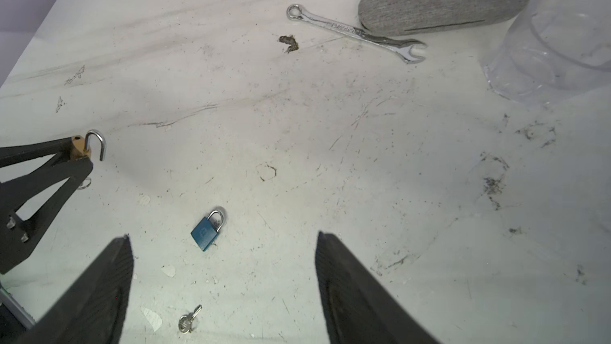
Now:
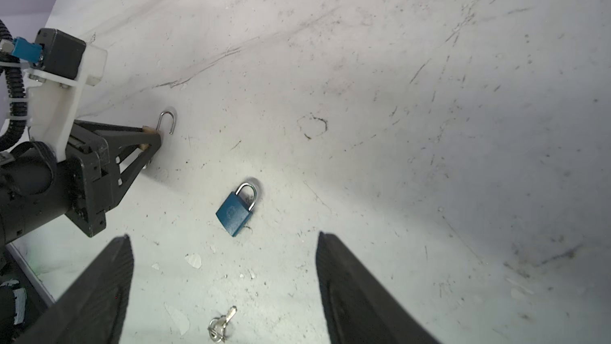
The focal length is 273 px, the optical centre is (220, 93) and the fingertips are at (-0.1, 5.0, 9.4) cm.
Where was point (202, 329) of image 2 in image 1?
[172, 324]
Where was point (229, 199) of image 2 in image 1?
[202, 222]
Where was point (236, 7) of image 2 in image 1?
[216, 71]
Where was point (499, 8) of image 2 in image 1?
[380, 110]
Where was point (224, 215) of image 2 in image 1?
[197, 235]
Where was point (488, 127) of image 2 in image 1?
[368, 183]
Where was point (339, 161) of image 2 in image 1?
[282, 198]
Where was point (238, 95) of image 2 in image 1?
[213, 141]
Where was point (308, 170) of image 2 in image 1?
[261, 203]
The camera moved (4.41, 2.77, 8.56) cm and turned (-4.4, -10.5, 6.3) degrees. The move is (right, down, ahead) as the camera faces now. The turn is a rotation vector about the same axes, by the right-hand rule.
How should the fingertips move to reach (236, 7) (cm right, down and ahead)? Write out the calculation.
In image 1: (216, 71)
Lens distortion: small, but non-square pixels can throw off triangulation
Depth by eye: about 30.7 cm
Right of the camera: about 1.7 cm
Down from the camera: about -9.0 cm
Offset = (right, down, depth) - fingertips = (1.7, -9.0, 30.7) - (-0.1, 5.0, 9.4) = (1.8, -14.0, 21.3) cm
Between the fingers? no
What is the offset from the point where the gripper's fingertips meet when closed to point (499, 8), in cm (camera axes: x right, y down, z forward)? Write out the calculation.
In image 1: (380, 110)
Lens distortion: small, but non-square pixels can throw off triangulation
Depth by eye: about 18.9 cm
Right of the camera: about 19.4 cm
Down from the camera: about -5.5 cm
Offset = (right, down, depth) - fingertips = (19.4, -5.5, 18.9) - (-0.1, 5.0, 9.4) = (19.5, -10.5, 9.5) cm
Between the fingers? no
